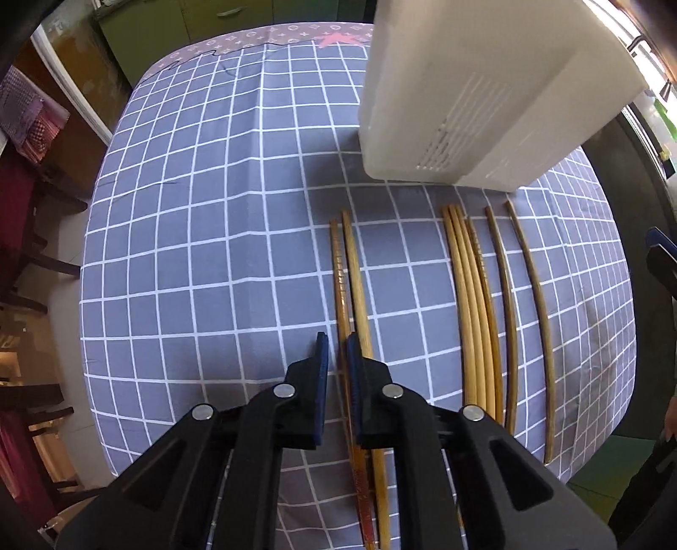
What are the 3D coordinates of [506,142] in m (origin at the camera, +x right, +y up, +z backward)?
(0.095, 0.075, -0.108)

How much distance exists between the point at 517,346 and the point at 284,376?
0.502 ft

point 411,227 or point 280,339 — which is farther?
point 411,227

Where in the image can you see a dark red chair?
(16, 203)

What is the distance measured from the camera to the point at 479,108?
8.8 centimetres

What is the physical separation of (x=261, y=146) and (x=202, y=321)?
12.2cm

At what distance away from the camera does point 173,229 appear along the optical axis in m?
0.142

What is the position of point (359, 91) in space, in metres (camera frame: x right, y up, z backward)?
(0.020, 0.158, -0.180)

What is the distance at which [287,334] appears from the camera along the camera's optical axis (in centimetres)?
13.5

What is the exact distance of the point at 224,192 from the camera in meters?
0.150

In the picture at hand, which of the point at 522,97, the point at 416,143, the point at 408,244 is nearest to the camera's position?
the point at 522,97

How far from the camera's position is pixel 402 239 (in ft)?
0.498

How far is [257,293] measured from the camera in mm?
138

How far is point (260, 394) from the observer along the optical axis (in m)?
0.076

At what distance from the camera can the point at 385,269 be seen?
0.483ft

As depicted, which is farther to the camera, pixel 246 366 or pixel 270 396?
pixel 246 366

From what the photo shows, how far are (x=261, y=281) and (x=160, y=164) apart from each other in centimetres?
13.0

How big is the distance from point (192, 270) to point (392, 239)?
121mm

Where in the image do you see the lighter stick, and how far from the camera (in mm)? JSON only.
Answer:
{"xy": [354, 270], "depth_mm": 144}
